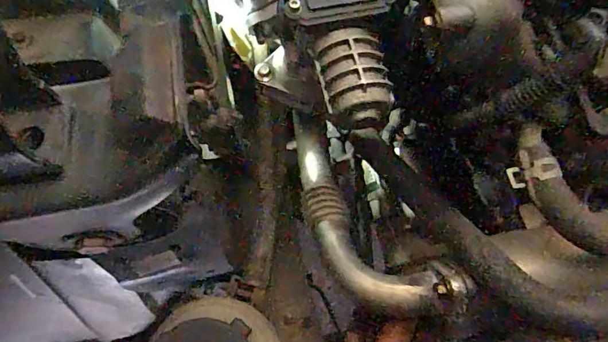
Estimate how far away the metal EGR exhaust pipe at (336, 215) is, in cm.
39.2
